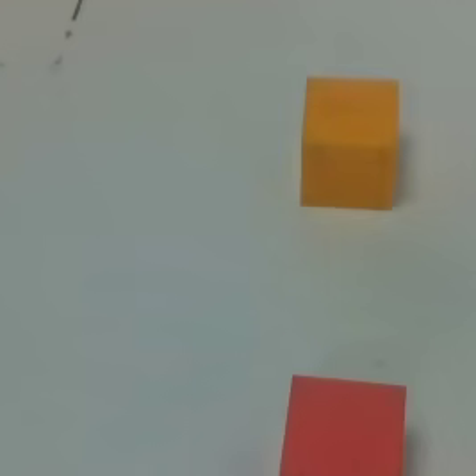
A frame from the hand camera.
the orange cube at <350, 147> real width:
36 millimeters.
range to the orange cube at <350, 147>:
410 millimeters.
